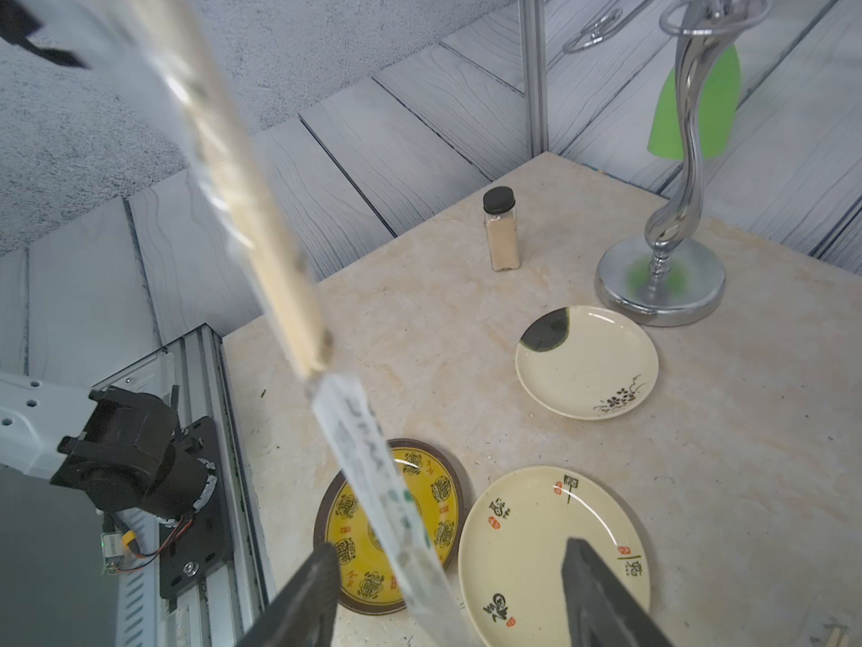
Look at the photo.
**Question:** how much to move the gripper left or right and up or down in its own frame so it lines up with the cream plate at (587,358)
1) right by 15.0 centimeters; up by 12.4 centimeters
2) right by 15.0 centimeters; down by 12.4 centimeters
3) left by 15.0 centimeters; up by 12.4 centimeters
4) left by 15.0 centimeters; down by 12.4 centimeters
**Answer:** 2

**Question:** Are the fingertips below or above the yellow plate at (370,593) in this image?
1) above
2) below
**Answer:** 1

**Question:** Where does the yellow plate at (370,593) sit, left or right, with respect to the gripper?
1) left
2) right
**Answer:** 1

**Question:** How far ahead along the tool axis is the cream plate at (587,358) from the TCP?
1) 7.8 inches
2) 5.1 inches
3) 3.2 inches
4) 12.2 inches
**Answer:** 4

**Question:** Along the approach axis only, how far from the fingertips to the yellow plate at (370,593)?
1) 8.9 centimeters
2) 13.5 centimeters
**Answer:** 2

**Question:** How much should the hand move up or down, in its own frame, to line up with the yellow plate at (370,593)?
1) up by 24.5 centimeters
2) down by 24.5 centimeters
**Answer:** 2

